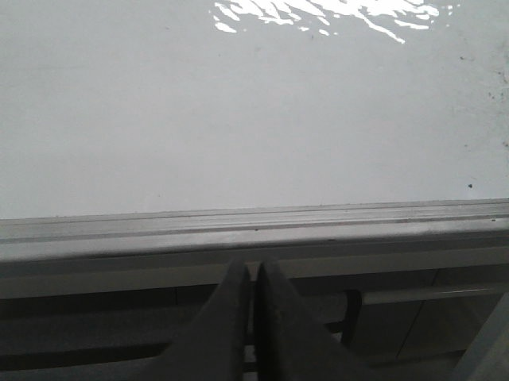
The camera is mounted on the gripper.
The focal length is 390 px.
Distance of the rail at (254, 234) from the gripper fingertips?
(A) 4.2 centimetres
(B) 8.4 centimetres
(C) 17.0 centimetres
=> B
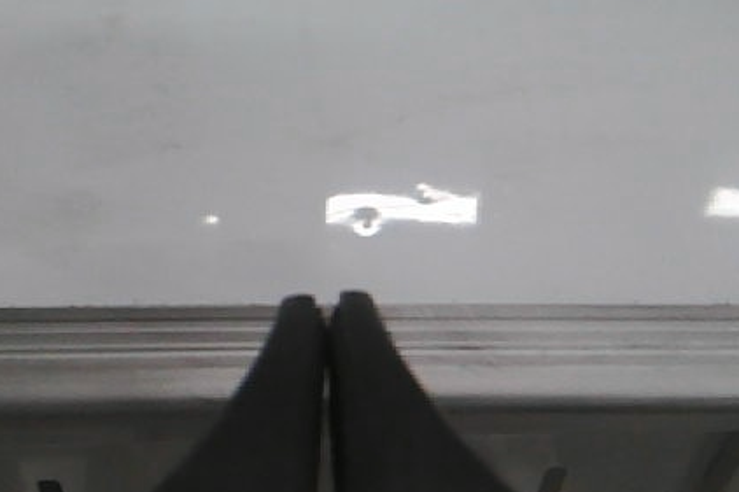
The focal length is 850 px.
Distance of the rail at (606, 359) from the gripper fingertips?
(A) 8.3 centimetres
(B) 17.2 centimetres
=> A
